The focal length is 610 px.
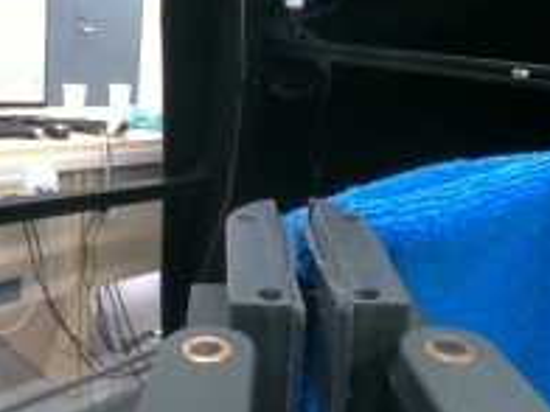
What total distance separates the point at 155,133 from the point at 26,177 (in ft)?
1.474

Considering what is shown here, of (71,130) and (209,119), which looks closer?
(209,119)

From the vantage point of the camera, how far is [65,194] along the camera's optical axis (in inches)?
45.15

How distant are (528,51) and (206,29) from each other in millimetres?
663

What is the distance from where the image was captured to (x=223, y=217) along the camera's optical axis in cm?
143.6

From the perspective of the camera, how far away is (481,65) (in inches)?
43.71

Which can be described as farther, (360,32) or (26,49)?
(26,49)

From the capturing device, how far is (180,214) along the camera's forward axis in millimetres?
1476

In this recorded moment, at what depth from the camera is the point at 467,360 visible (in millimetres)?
71

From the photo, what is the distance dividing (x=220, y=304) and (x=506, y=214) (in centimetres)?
11.4

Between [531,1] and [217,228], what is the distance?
2.598ft

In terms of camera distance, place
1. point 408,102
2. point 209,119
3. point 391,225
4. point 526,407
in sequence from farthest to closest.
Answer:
point 209,119, point 408,102, point 391,225, point 526,407

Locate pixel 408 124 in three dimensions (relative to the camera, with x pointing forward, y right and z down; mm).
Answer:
(1301, 275, -169)

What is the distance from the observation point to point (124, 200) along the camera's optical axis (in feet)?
4.095

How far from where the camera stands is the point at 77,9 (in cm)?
455.9

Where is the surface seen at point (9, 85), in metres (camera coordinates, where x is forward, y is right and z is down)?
(1.650, -0.740, -0.336)

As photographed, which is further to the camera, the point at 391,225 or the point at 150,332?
the point at 150,332

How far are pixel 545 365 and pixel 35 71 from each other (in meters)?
1.726

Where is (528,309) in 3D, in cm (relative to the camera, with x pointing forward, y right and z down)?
(19.6, 7.9, 3.3)

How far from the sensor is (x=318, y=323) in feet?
0.293

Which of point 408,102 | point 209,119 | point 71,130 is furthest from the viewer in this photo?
point 71,130

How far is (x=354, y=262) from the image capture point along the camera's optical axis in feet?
0.293

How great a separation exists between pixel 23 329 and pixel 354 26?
1.278m
